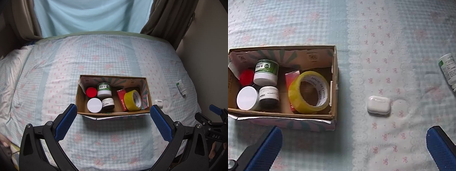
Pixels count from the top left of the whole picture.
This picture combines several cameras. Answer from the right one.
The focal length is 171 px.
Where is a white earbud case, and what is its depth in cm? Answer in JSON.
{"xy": [378, 105], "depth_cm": 41.6}
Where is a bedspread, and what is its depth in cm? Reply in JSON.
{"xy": [408, 28], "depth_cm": 53.0}
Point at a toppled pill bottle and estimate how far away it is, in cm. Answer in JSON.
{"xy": [451, 71], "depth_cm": 42.1}
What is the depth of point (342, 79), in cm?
46.3
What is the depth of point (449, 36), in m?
0.516
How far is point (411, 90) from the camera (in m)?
0.447
